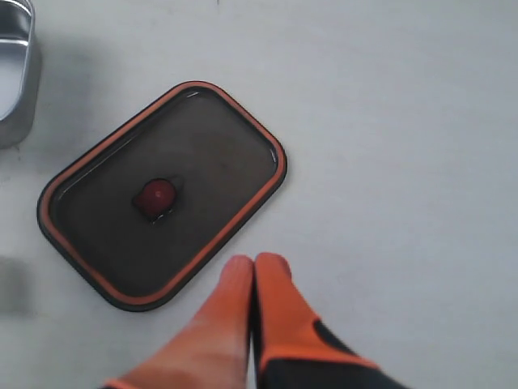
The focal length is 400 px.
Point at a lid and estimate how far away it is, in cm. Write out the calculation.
Position in the image: (142, 210)
Opposite edges: (78, 271), (242, 108)
Apparent size = √((242 - 78)² + (271 - 108)²) = 231 px
True size ≈ 21.4 cm
Distance = focal length × true size / apparent size = 400 × 21.4 / 231 = 37.1 cm
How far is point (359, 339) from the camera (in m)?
0.369
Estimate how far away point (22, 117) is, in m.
0.349
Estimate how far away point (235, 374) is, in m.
0.062
